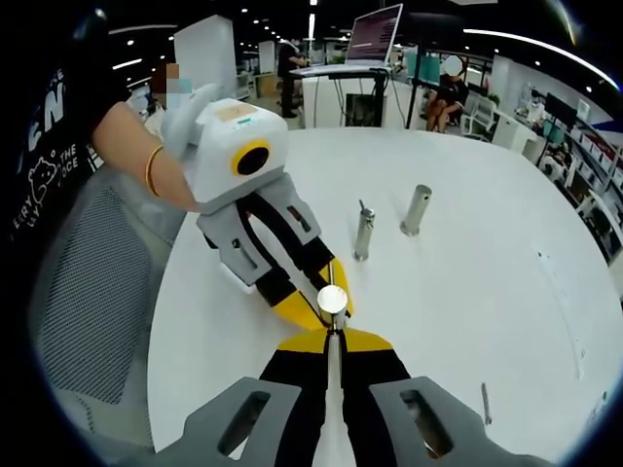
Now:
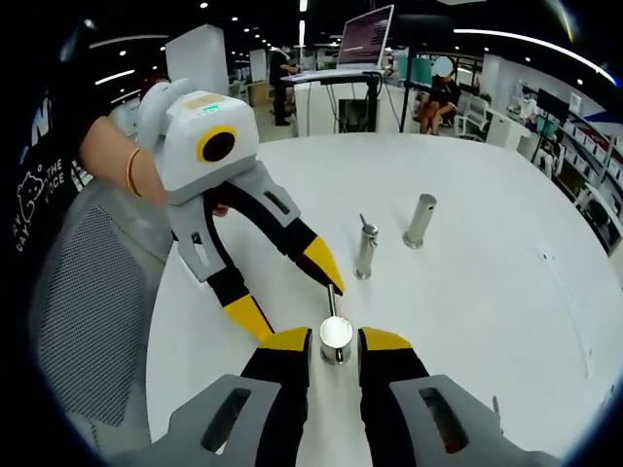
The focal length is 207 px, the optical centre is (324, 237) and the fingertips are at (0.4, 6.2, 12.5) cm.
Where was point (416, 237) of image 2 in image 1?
[412, 226]
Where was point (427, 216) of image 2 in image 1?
[423, 206]
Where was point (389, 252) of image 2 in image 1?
[386, 238]
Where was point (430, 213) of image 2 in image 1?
[426, 203]
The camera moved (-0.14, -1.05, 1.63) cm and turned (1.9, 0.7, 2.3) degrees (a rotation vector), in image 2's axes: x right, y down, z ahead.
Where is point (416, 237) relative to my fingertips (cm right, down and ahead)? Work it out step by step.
Same point in image 1: (412, 226)
Lens distortion: small
With the camera's turn undone = (412, 226) rotated by (-1.9, -0.7, -2.3) degrees = (409, 229)
Shift in y = 229 - 237 = -8 px, too small to triangulate
Depth by eye ≈ 22.3 cm
Right of the camera ≈ 10.6 cm
Down from the camera ≈ 0.1 cm
From the fingertips = (right, down, depth) - fingertips = (10.6, 0.1, 22.3) - (0.4, 6.2, 12.5) = (10.2, -6.1, 9.8) cm
If I closed now, would that point be between the fingertips? no
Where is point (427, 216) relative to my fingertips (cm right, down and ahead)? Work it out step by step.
Same point in image 1: (423, 206)
Lens distortion: small
With the camera's turn undone = (423, 206) rotated by (-1.9, -0.7, -2.3) degrees = (418, 209)
Shift in x = 418 - 427 = -9 px, too small to triangulate
Depth by eye ≈ 19.9 cm
Right of the camera ≈ 11.0 cm
Down from the camera ≈ -2.2 cm
From the fingertips = (right, down, depth) - fingertips = (11.0, -2.2, 19.9) - (0.4, 6.2, 12.5) = (10.6, -8.4, 7.4) cm
If I closed now, would that point be between the fingertips? no
